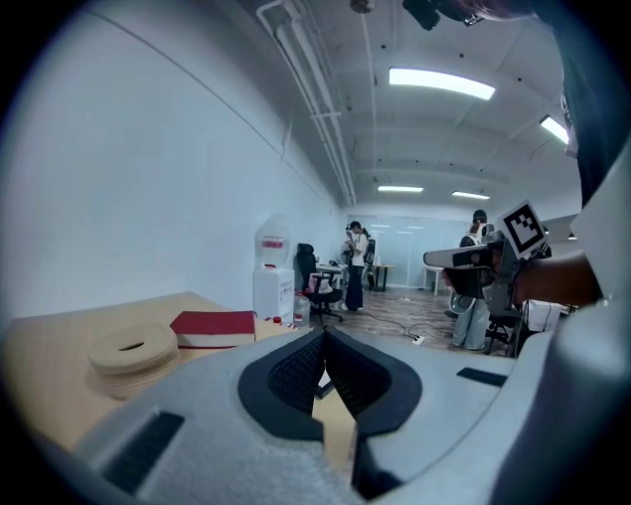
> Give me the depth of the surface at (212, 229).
36.8 inches.
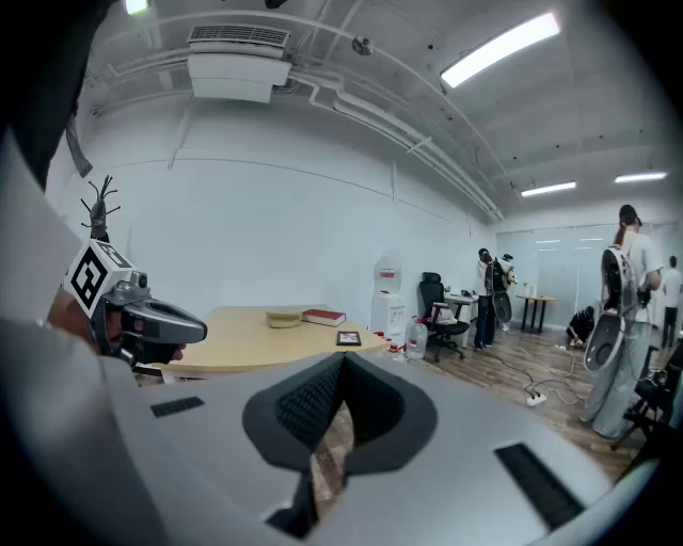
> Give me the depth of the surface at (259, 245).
54.6 inches.
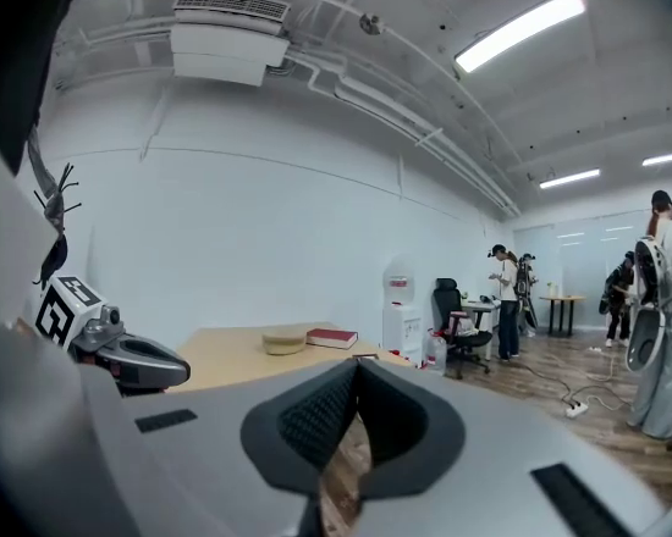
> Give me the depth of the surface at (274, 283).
57.4 inches.
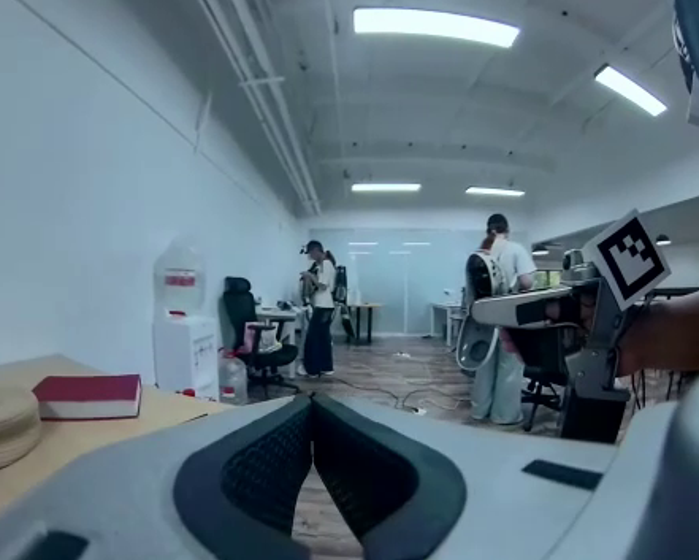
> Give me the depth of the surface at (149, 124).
38.9 inches.
